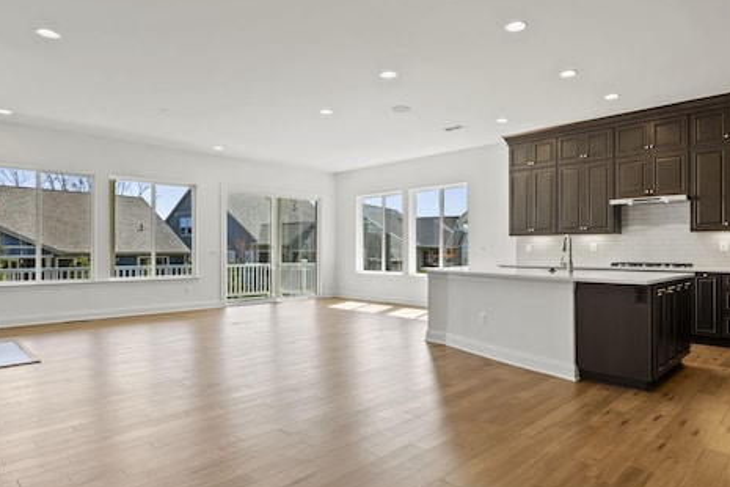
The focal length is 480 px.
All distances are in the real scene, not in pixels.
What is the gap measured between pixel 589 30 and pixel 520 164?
12.7 feet

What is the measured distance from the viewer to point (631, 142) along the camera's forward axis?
20.7 ft

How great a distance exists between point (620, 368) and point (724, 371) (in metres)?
1.36

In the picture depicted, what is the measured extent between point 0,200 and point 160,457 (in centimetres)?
661

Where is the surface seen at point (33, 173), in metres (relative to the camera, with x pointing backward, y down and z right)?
(-7.71, -1.07, -5.05)

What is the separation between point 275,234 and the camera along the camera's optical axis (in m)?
10.5

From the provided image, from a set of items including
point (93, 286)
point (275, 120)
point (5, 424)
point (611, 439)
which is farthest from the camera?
point (93, 286)

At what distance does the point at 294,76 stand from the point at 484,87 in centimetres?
209

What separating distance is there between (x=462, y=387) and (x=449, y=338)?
1.68 meters

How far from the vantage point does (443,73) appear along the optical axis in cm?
492

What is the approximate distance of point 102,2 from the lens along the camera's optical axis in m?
3.70

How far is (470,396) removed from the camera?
3.74m

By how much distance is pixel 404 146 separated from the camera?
8.60 metres

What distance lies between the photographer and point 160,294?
8.86m

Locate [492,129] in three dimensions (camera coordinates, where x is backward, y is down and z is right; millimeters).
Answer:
(-7318, -1762, 1982)

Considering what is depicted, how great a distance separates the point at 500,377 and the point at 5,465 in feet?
11.5

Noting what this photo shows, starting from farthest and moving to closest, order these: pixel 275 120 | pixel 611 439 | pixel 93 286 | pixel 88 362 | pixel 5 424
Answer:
1. pixel 93 286
2. pixel 275 120
3. pixel 88 362
4. pixel 5 424
5. pixel 611 439

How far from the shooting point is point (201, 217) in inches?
368

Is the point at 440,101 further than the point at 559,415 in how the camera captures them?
Yes

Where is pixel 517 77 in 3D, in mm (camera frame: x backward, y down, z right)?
(-5004, -1761, 1627)

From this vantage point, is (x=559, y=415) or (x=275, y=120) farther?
(x=275, y=120)

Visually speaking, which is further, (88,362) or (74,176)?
(74,176)

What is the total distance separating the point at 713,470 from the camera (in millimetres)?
2436
